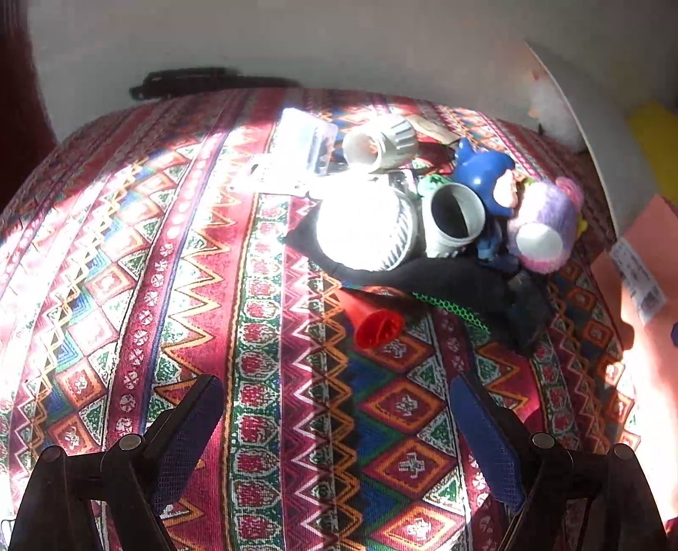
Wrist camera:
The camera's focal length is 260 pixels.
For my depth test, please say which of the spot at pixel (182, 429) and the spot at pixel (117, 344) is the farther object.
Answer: the spot at pixel (117, 344)
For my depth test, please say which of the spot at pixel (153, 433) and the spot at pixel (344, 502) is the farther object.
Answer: the spot at pixel (344, 502)
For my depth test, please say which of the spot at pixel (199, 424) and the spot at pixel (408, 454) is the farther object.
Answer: the spot at pixel (408, 454)
